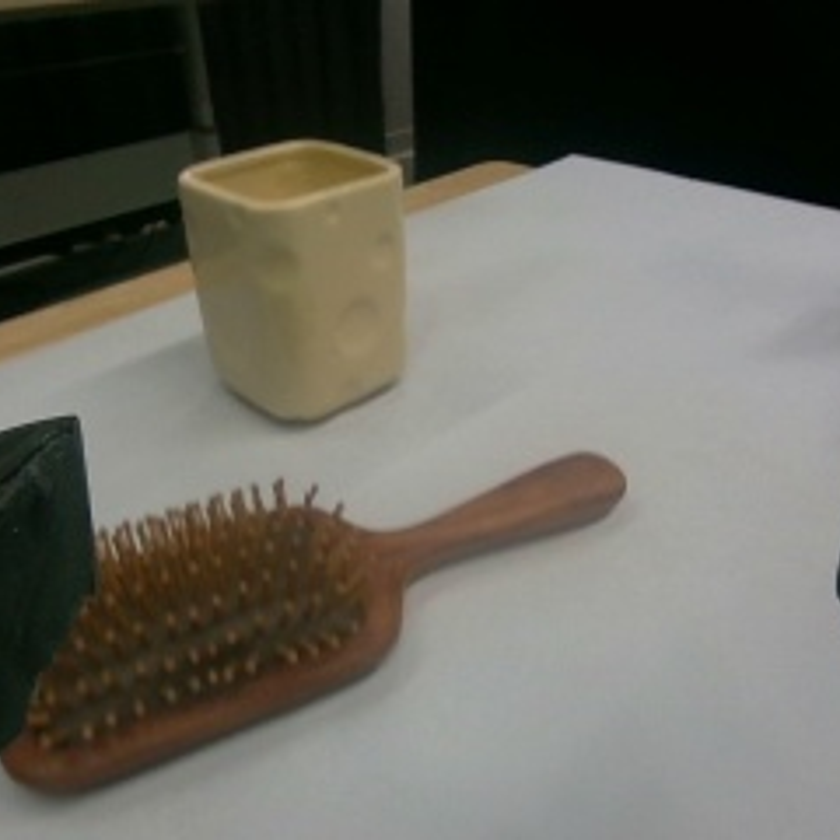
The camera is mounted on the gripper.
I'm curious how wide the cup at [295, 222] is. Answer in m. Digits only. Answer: 0.098
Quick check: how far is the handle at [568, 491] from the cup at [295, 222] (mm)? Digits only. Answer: 154
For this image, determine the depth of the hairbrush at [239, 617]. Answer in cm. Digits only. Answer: 23.9
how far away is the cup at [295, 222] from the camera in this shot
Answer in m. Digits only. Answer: 0.311
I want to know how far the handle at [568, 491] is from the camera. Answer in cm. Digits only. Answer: 29.8
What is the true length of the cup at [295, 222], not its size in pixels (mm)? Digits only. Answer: 141
